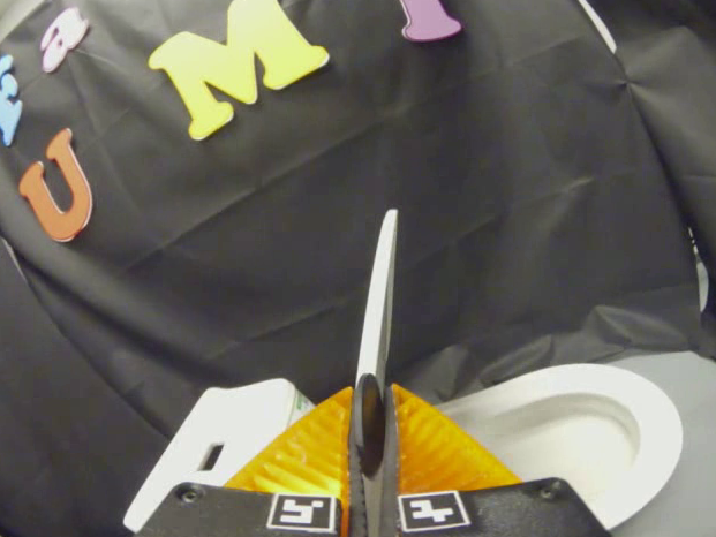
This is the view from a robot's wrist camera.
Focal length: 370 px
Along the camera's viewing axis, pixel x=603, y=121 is 72 cm out.
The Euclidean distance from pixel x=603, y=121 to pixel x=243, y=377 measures 140 cm.
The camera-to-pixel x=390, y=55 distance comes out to 75 cm.
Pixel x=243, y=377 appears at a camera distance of 118 cm.
